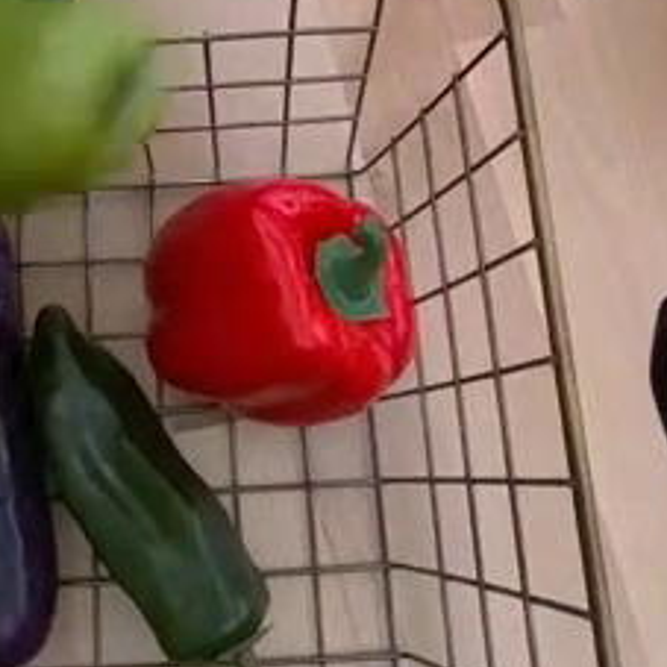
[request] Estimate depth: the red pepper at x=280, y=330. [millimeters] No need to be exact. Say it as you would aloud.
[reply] two hundred seventy-two millimetres
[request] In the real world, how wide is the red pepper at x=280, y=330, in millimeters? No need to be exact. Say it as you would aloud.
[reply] seventy-nine millimetres
